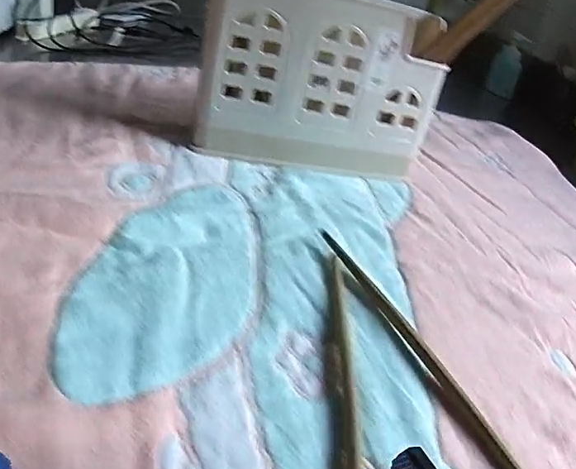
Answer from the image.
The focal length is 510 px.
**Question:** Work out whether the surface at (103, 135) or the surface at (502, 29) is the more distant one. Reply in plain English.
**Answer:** The surface at (502, 29) is further away.

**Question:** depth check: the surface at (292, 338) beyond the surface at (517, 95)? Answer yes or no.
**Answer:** No.

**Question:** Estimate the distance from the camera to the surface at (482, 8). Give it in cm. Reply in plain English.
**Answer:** Looks like 33.7 centimeters.

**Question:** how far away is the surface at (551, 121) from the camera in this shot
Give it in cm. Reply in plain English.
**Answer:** I'd estimate 103.0 centimeters.

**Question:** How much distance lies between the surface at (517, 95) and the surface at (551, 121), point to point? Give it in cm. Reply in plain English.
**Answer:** I'd say 10.7 centimeters.

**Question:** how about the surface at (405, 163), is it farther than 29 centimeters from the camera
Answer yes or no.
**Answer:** Yes.

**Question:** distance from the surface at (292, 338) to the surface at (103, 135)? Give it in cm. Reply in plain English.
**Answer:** Looks like 24.0 centimeters.

